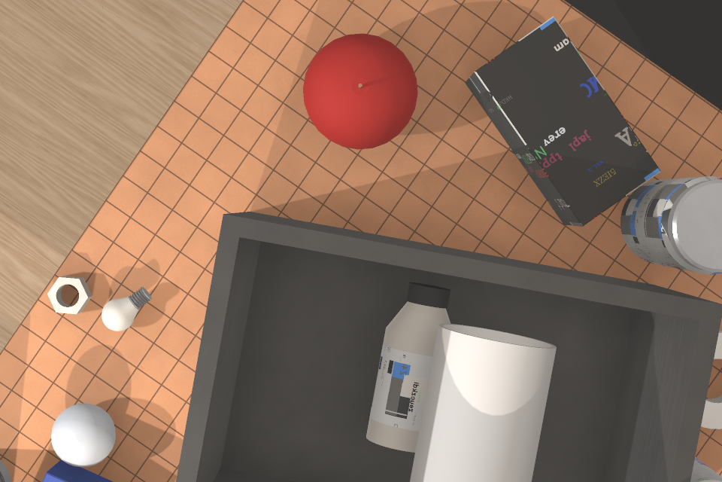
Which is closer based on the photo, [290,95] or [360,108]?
[360,108]

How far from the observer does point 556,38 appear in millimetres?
798

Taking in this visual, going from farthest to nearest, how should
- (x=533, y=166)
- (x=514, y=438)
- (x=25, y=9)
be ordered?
(x=25, y=9), (x=533, y=166), (x=514, y=438)

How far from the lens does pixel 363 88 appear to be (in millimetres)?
801

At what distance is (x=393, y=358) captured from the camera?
0.834 meters

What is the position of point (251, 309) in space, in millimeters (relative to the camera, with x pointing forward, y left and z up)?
(877, 80, -50)

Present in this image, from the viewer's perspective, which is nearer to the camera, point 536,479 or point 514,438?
point 514,438

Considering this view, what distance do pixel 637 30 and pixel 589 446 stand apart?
594 millimetres

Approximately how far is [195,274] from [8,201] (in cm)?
81.6

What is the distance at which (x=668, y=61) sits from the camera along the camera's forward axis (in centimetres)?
135.1

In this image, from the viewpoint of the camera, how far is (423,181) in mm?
877

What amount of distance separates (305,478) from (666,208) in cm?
32.8

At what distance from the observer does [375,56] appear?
807mm

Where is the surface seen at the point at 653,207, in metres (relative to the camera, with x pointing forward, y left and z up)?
(0.780, -0.190, 0.022)

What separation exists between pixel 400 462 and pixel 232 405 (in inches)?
5.10

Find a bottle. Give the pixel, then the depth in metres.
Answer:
[407, 367], 0.828 metres

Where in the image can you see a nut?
[58,300]

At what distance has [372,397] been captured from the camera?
87.9 cm

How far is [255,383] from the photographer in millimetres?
879
